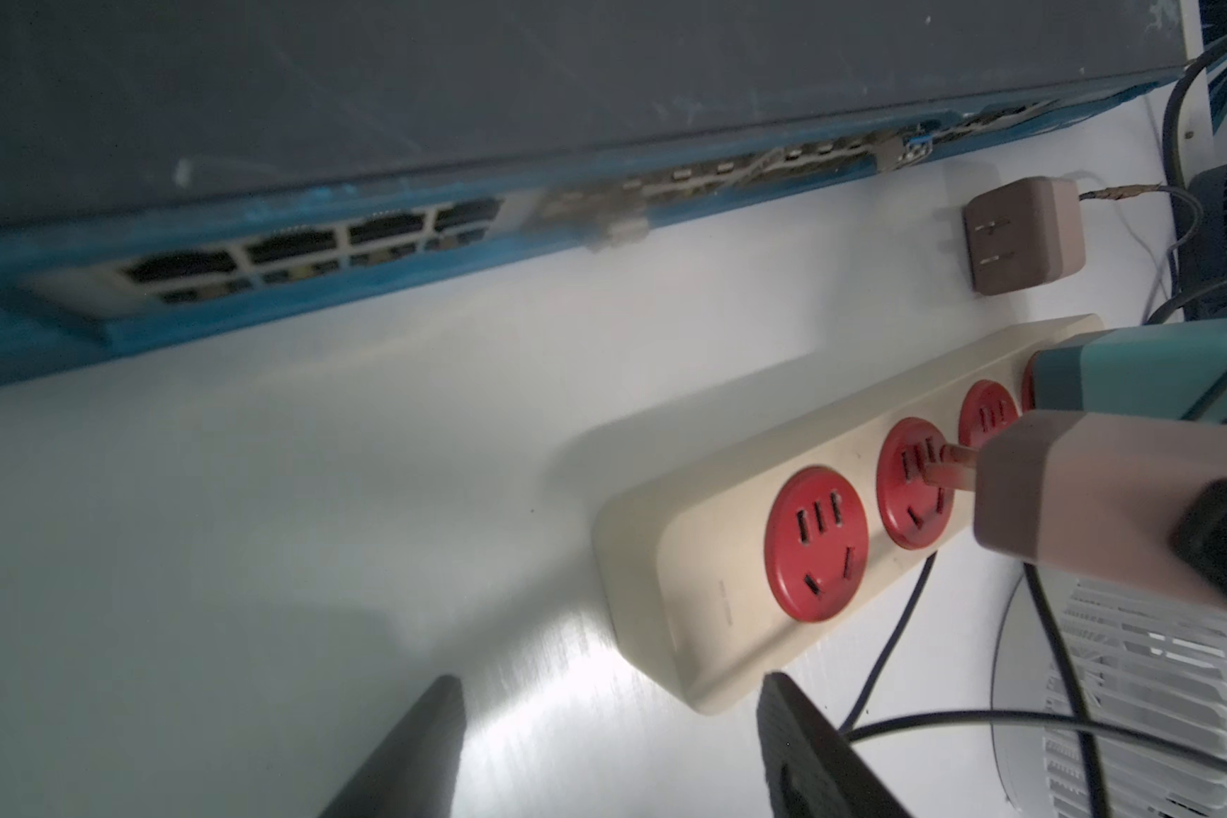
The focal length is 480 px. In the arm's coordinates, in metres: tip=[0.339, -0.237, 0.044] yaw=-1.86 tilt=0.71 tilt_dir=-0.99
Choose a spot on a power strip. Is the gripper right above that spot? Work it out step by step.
Power strip: at (704, 581)
Going straight down, the gripper lands at: (556, 643)
Offset right in the image ~ 0.023 m
Offset up in the image ~ 0.018 m
Image right, in the arm's axes = (cos(yaw), sin(yaw)) = (cos(-1.86), sin(-1.86)) = (-0.285, -0.958)
Image up, in the arm's axes = (-sin(yaw), cos(yaw)) = (0.958, -0.285)
Move = offset right * image right + offset up * image up = 0.023 * (-0.285, -0.958) + 0.018 * (0.958, -0.285) = (0.011, -0.027) m
Target = tip + move = (0.339, -0.237) + (0.011, -0.027) = (0.350, -0.264) m
Distance to move = sqrt(0.011**2 + (-0.027)**2) = 0.029 m
Lined up (within 0.02 m)? 0.029 >= 0.02, so no
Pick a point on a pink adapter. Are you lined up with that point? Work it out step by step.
Pink adapter: at (1079, 492)
Going straight down, the gripper lands at: (556, 643)
Offset right in the image ~ 0.086 m
Offset up in the image ~ 0.037 m
Image right, in the arm's axes = (cos(yaw), sin(yaw)) = (cos(-1.86), sin(-1.86)) = (-0.285, -0.958)
Image up, in the arm's axes = (-sin(yaw), cos(yaw)) = (0.958, -0.285)
Move = offset right * image right + offset up * image up = 0.086 * (-0.285, -0.958) + 0.037 * (0.958, -0.285) = (0.011, -0.093) m
Target = tip + move = (0.339, -0.237) + (0.011, -0.093) = (0.350, -0.330) m
Distance to move = sqrt(0.011**2 + (-0.093)**2) = 0.094 m
Lined up (within 0.02 m)? 0.094 >= 0.02, so no
